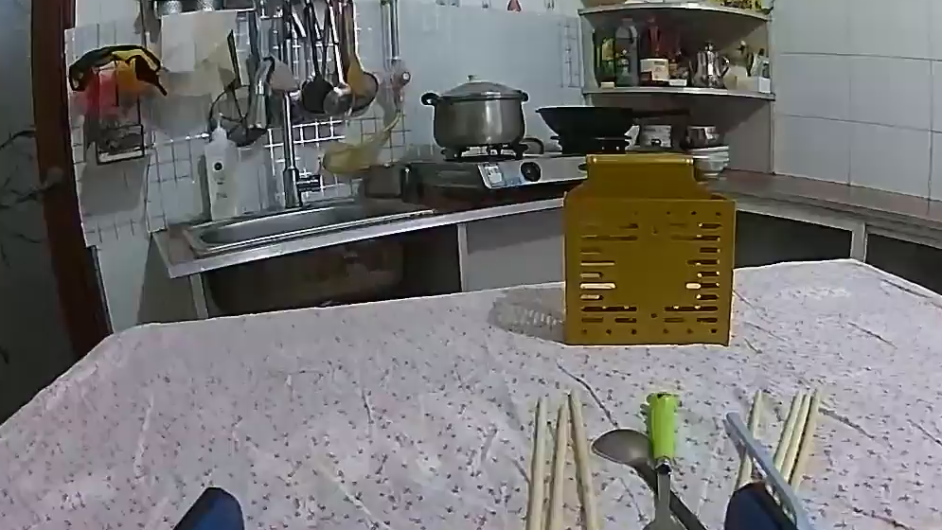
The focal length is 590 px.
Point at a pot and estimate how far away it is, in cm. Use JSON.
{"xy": [478, 113], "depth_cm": 143.2}
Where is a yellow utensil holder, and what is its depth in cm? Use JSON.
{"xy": [647, 237], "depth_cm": 48.4}
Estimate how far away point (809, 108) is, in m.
1.840
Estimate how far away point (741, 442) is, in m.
0.339
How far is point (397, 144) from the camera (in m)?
1.719
